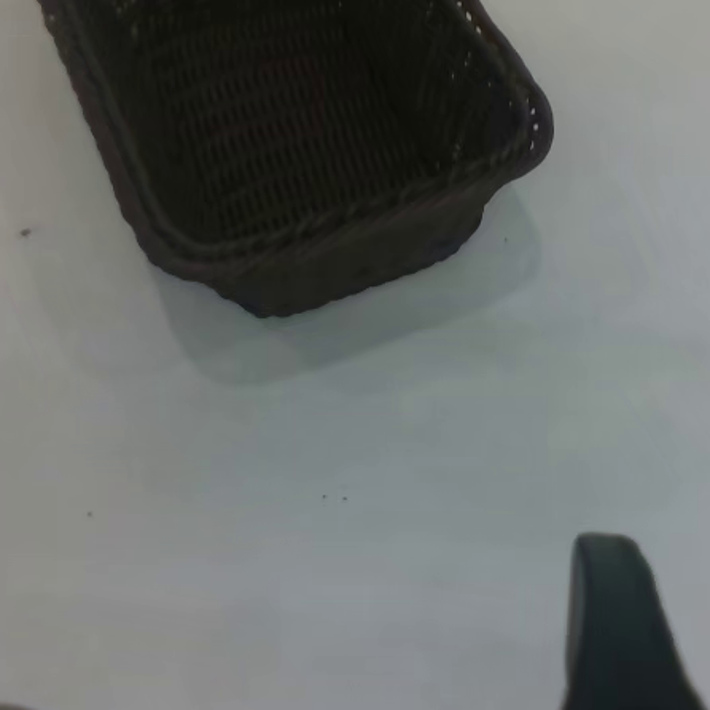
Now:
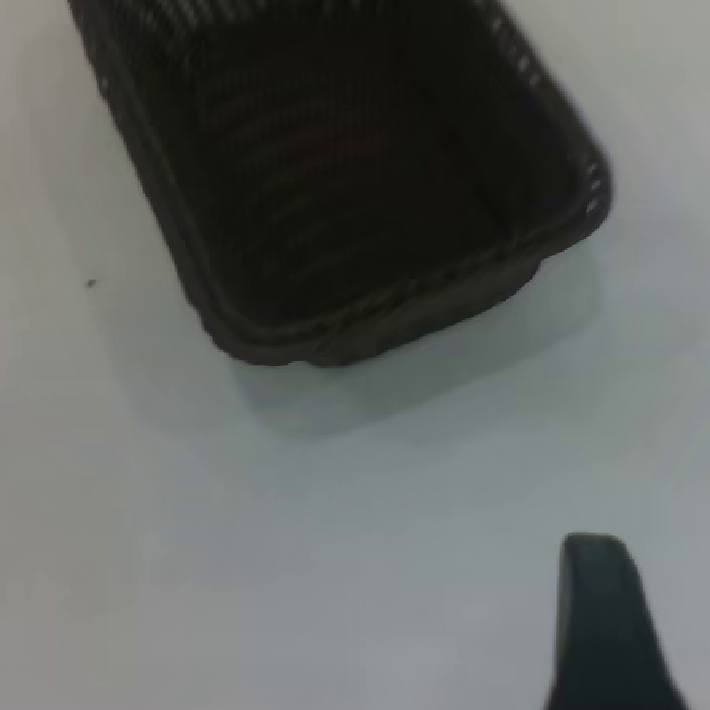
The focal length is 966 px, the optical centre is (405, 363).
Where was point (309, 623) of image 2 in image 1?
[237, 563]
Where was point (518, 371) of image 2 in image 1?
[457, 326]
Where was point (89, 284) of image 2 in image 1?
[24, 233]
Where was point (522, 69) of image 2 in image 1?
[466, 20]
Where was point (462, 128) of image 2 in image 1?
[407, 95]
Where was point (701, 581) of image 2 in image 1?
[635, 526]
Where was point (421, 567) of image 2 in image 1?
[354, 510]
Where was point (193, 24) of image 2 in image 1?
out of view
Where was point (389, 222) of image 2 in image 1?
[332, 182]
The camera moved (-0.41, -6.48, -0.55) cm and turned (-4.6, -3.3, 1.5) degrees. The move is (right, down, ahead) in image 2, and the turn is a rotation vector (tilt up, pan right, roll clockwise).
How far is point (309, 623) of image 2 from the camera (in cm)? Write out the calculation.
In image 1: (237, 563)
Lens distortion: small
Corrected for the turn = (237, 563) rotated by (4.6, 3.3, -1.5) degrees = (300, 485)
Shift in y = 485 − 623 = -138 px
Pixels from centre = 485 − 363 = 122 px
Depth = (focal length × move down − pixels from centre × move ahead) / shift = (966 × (-6.48) − 122 × (-0.55)) / (-138) = (-6259.68 − (-67.1)) / (-138) = -6192.58 / (-138) = 44.9 cm
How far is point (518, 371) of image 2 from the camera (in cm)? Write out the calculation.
In image 1: (457, 326)
Lens distortion: small
Corrected for the turn = (457, 326) rotated by (4.6, 3.3, -1.5) degrees = (512, 245)
Shift in y = 245 − 371 = -126 px
Pixels from centre = 245 − 363 = -118 px
Depth = (focal length × move down − pixels from centre × move ahead) / shift = (966 × (-6.48) − (-118) × (-0.55)) / (-126) = (-6259.68 − 64.9) / (-126) = -6324.58 / (-126) = 50.2 cm
